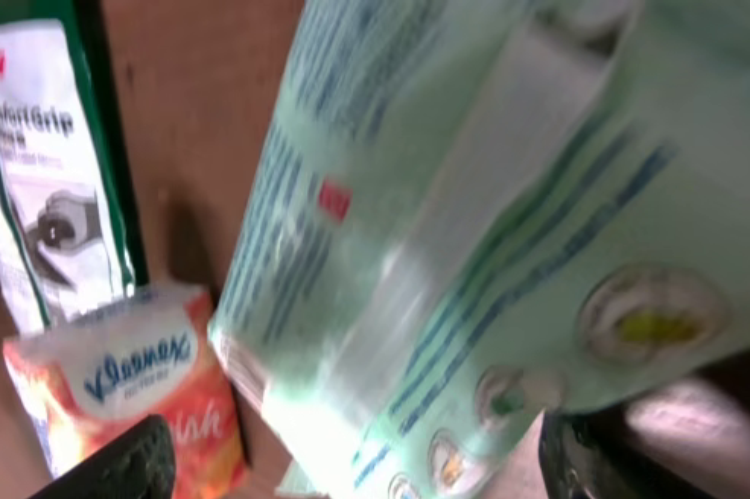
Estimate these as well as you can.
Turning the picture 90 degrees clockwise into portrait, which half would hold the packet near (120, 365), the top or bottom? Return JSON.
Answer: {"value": "top"}
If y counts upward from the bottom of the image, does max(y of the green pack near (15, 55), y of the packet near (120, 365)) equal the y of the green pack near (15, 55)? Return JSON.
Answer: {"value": "yes"}
